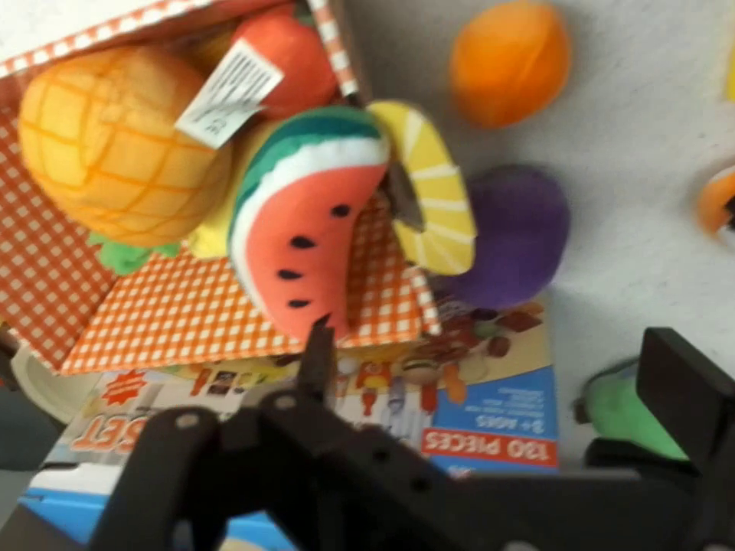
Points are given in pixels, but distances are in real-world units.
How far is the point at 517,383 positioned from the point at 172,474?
9.60 inches

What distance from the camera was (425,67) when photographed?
29.4 cm

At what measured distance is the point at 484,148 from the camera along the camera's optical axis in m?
0.318

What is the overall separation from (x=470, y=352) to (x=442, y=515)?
0.849 feet

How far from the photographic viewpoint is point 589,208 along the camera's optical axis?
0.332 meters

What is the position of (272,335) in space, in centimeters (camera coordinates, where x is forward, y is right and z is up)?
(32.0, -5.4, -3.4)

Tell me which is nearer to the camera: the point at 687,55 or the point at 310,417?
the point at 310,417

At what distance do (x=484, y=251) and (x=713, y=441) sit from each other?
17.9 centimetres

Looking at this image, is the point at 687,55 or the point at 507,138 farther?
the point at 507,138

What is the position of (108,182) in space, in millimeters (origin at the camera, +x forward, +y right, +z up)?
(227, -104, 37)

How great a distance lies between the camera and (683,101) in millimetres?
281

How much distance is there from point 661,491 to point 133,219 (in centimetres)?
22.1

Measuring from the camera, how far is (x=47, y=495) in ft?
0.964

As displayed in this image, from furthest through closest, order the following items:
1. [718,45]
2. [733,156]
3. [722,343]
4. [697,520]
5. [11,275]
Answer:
1. [722,343]
2. [11,275]
3. [733,156]
4. [718,45]
5. [697,520]

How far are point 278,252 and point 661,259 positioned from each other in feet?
0.818

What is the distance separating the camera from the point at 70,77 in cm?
21.7

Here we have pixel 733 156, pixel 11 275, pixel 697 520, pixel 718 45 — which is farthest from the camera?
pixel 11 275

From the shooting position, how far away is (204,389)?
336 mm

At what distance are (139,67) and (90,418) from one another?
0.215 meters

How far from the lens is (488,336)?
0.339 m

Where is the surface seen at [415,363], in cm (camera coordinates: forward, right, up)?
(33.0, 2.8, -5.2)

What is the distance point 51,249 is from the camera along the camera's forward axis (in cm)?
36.9

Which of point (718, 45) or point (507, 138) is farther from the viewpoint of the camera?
point (507, 138)
